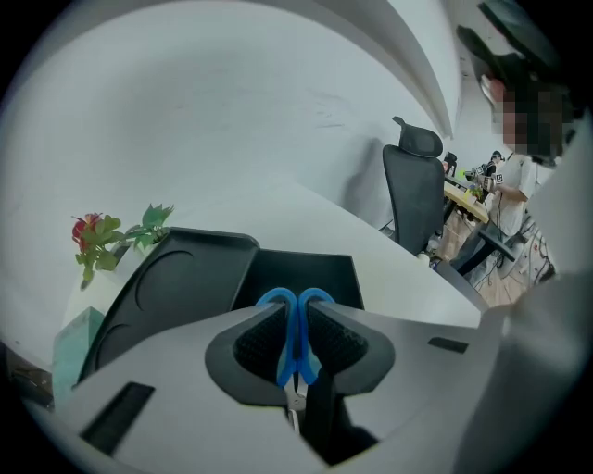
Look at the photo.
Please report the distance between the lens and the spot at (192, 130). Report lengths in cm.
roughly 22.8 cm
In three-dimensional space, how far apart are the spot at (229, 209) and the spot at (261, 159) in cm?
roughly 17.2 cm
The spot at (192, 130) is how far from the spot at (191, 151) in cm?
roughly 4.8 cm
